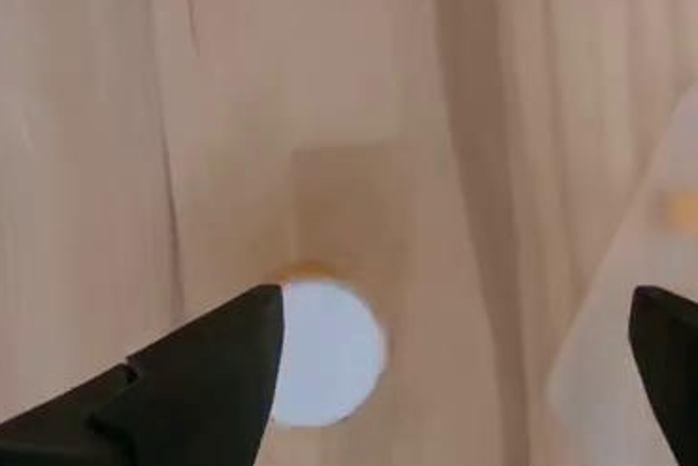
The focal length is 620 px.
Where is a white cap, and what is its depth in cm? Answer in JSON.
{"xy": [332, 349], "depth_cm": 18.6}
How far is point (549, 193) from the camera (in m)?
0.268
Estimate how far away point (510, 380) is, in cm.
26.8
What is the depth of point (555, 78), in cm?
26.6
